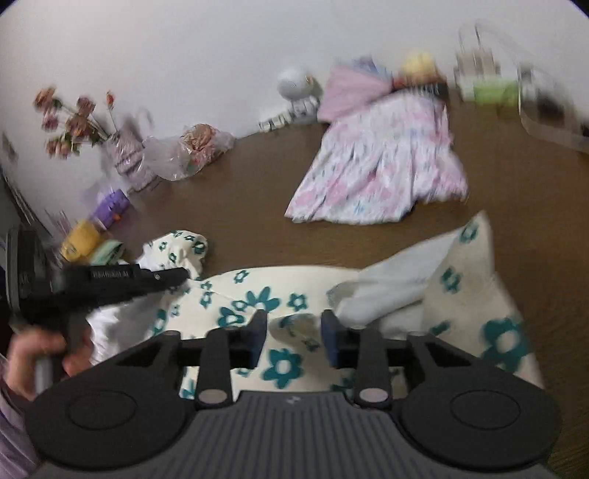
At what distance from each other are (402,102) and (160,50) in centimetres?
71.7

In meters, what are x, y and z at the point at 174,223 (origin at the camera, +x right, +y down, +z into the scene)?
(-0.222, -0.049, 0.461)

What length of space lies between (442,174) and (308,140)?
0.30m

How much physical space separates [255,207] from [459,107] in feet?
1.18

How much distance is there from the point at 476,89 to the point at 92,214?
1.08 meters

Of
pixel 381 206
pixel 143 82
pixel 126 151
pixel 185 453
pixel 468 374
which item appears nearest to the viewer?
pixel 185 453

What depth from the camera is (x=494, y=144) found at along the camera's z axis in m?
0.24

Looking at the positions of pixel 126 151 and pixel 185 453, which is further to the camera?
pixel 126 151

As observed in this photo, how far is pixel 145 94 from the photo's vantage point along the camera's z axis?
69.1 cm

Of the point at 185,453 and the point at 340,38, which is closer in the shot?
the point at 185,453

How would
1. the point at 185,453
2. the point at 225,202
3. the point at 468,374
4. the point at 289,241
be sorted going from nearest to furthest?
the point at 185,453
the point at 468,374
the point at 289,241
the point at 225,202

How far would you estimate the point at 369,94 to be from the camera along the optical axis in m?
0.40

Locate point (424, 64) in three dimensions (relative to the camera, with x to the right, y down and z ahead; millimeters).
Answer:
(242, -352, 389)

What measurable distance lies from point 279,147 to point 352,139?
0.23 m

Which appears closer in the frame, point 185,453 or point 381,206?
point 185,453

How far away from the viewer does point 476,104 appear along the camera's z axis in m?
0.32

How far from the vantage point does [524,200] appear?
0.581 ft

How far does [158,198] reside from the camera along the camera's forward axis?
64.5cm

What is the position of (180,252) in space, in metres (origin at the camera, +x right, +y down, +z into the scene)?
(-0.133, 0.002, 0.295)

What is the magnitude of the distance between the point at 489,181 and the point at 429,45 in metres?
0.41

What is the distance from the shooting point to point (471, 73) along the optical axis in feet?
1.10

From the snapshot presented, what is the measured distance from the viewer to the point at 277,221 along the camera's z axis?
314 millimetres

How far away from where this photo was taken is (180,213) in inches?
18.96
